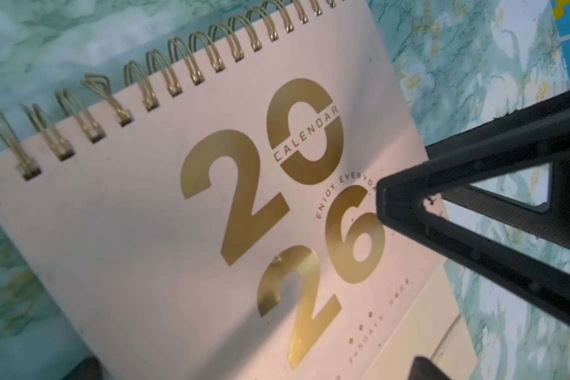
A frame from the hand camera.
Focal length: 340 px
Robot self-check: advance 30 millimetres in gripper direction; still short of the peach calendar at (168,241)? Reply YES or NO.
NO

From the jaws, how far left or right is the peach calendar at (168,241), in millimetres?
23 to the left

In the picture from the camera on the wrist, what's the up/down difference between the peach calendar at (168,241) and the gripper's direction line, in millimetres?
30 up

